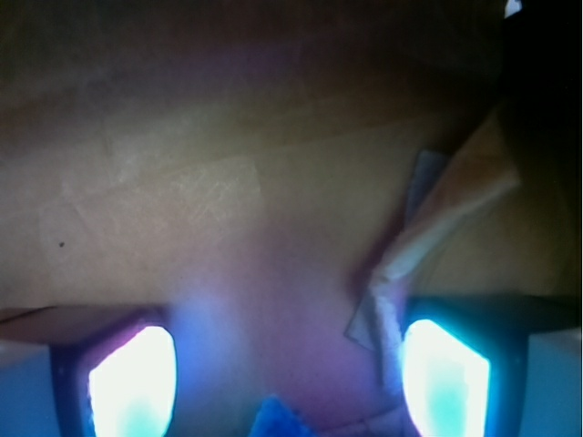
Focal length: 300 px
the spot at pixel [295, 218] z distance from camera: 64 mm
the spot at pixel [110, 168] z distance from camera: 62 mm
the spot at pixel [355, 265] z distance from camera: 64 mm
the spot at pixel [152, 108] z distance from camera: 63 mm
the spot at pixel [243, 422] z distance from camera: 60 mm
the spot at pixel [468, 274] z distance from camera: 63 mm
